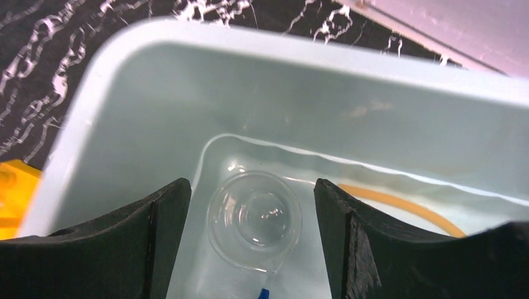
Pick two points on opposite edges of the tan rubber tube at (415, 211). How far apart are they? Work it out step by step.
Real span ≈ 9.5 cm
Edges: (347, 184), (463, 231)
Apparent span = √((463 − 347)² + (231 − 184)²) = 125 px
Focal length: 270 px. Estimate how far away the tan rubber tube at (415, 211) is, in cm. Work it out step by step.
Distance from the camera = focal length × real span / apparent span = 270 × 9.5 / 125 = 20.5 cm
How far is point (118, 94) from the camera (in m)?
0.109
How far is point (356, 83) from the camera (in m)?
0.101
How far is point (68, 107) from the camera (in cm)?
27.0
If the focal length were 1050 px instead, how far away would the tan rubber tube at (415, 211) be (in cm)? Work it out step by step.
Distance from the camera = focal length × real span / apparent span = 1050 × 9.5 / 125 = 79.8 cm
